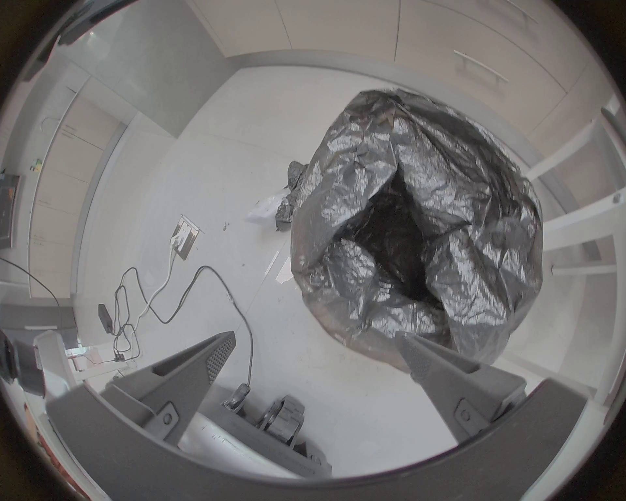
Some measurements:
Question: Point (178,264) — depth? Answer in a sentence.
Answer: I'd say 18.6 inches.

Question: Which sits further from the lens, point (163,290) or point (275,273)? Answer in a sentence.
Answer: It would be point (163,290).

Question: please estimate depth for point (276,157)
Tell me briefly.
Answer: Depth: 17.6 inches.

Question: Tell me how far into the scene point (226,304) sits, measured from the camera. Answer in a sentence.
Answer: Point (226,304) sits about 16.5 inches away.

Question: Determine whether point (271,149) is positioned at a distance of less than 8 inches from the camera. Reply YES or NO.
Answer: NO

Question: If you measured straight from point (252,306) to point (226,304) with a ruler, what would you get? Tell me briefly.
Answer: Around 3.2 inches, point to point.

Question: Point (252,306) is how far from the camera? Answer in a sentence.
Answer: That's 15.9 inches.

Question: In three-dimensional space, how far apart are point (276,157) and point (163,290)? Tell me briefly.
Answer: Around 23.7 inches.

